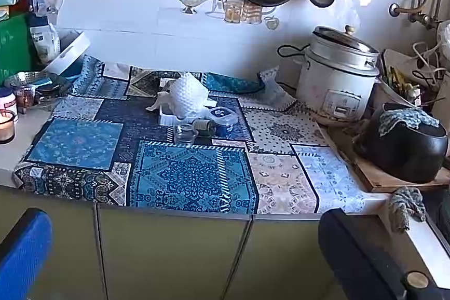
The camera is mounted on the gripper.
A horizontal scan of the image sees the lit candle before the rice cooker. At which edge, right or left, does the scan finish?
right
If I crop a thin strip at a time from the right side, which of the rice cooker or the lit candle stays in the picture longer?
the lit candle
